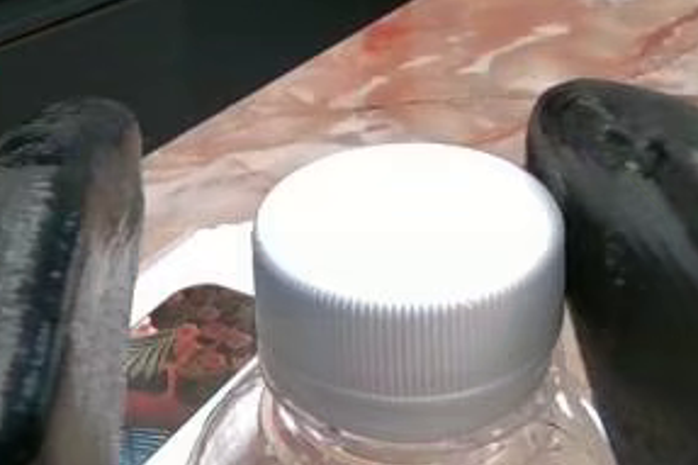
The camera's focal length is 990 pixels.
<question>Looking at the white cap @ <407, 259>, how wide is it?</question>
<answer>The breadth of the white cap @ <407, 259> is about 2.6cm.</answer>
<question>Work out how far the white cap @ <407, 259> is from the camera's viewpoint.</question>
<answer>In camera coordinates, the white cap @ <407, 259> has a depth of 8.0cm.</answer>
